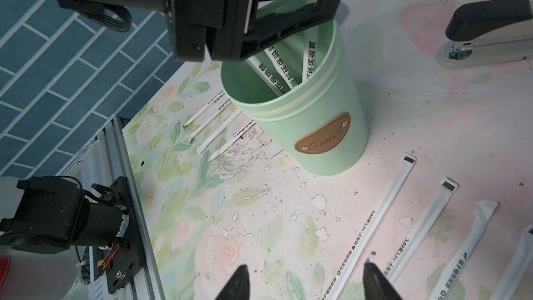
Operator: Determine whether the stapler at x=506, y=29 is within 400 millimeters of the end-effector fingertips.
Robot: Yes.
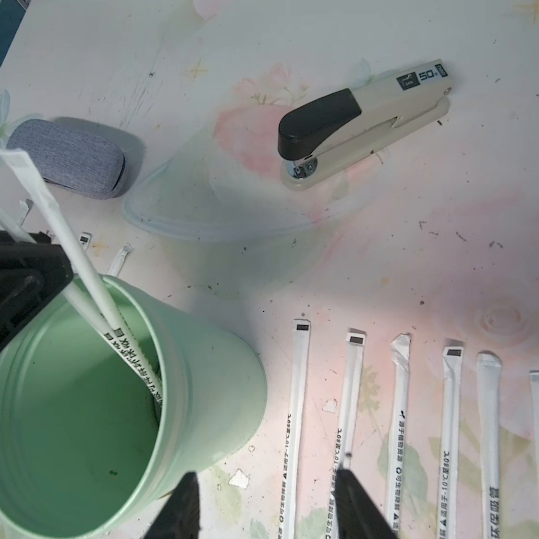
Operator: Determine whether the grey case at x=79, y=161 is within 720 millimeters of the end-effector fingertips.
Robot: Yes.
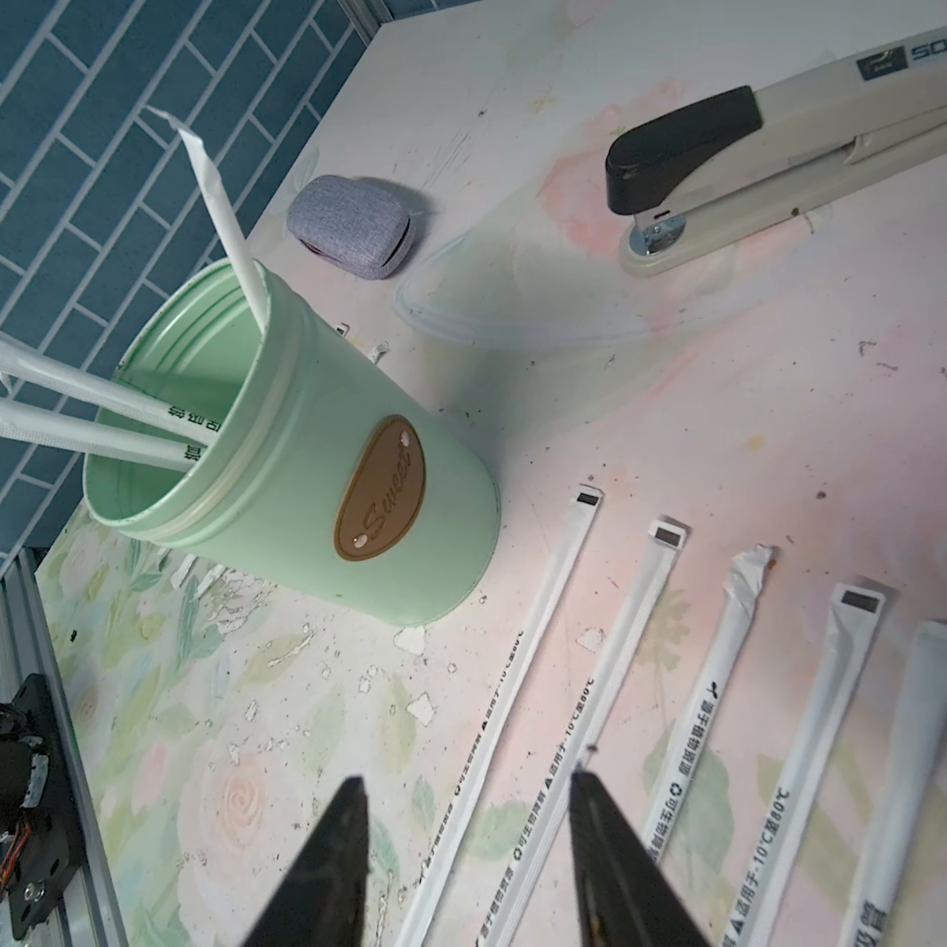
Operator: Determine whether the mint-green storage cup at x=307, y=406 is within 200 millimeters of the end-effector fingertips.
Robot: Yes.
